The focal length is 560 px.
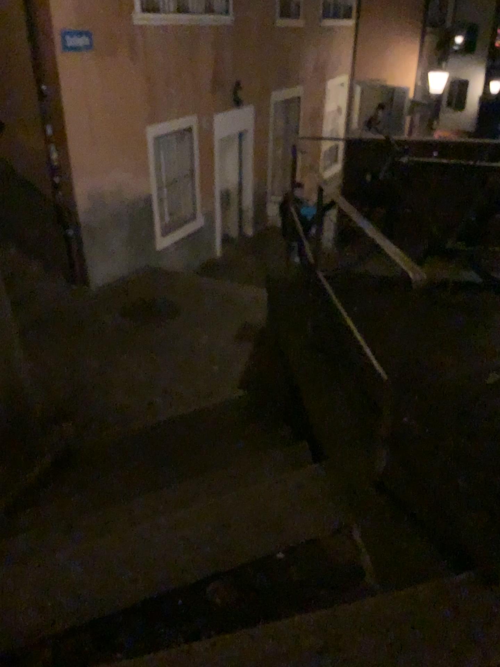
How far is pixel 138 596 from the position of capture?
1.70 m

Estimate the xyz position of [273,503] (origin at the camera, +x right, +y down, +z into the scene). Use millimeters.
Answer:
(91, 655, 2066)

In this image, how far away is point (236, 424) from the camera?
359 centimetres

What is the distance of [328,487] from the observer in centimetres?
218

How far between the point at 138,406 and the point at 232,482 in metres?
2.46

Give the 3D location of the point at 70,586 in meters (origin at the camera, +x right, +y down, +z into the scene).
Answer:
(-0.56, 0.81, 1.73)

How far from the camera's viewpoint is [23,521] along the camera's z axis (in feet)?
7.70

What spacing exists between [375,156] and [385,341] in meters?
1.32

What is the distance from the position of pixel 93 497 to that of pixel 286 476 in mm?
896

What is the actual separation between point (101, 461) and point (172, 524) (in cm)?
137

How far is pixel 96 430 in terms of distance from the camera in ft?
14.1

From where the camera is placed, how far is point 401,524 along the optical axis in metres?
1.96

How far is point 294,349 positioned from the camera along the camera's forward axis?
10.1ft

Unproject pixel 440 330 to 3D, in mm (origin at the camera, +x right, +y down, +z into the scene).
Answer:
(1102, 27, 3211)

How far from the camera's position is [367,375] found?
277 centimetres

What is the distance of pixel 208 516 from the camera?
2043 mm
